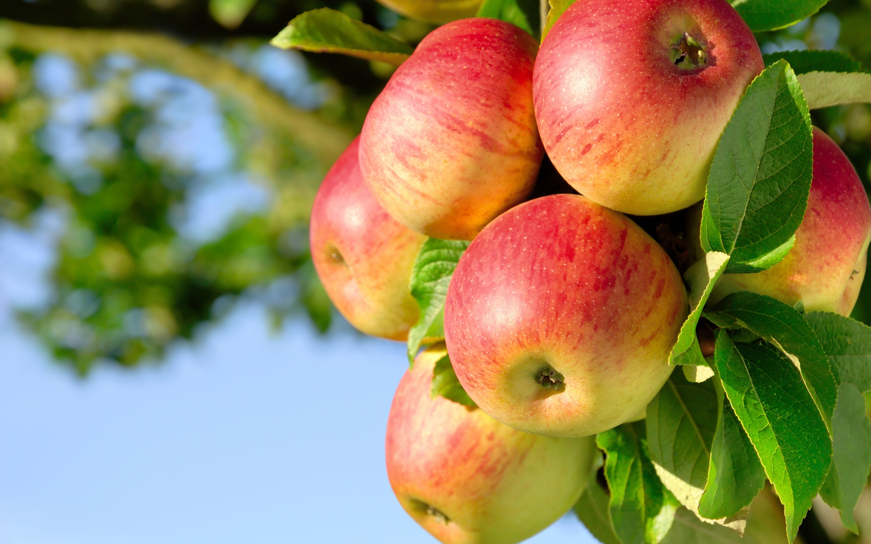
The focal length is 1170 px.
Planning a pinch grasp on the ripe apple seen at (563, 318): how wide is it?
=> 71 millimetres
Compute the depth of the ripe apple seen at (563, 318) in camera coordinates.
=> 338 millimetres
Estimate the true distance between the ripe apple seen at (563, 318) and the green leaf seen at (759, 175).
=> 72 millimetres
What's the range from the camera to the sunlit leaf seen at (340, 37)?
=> 407 millimetres
